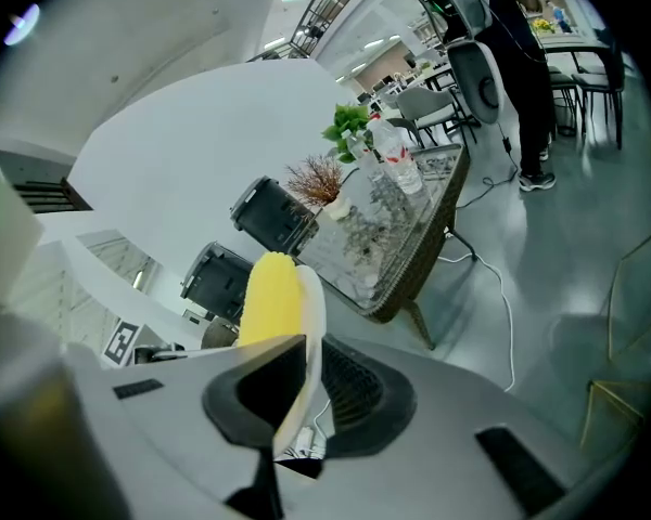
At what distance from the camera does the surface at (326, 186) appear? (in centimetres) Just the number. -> 53.8
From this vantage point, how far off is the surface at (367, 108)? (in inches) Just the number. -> 19.0
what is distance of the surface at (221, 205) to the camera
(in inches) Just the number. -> 63.7
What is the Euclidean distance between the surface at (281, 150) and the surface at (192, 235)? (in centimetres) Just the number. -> 148.0
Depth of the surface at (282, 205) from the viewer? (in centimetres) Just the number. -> 143.3
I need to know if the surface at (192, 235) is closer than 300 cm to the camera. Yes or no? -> Yes
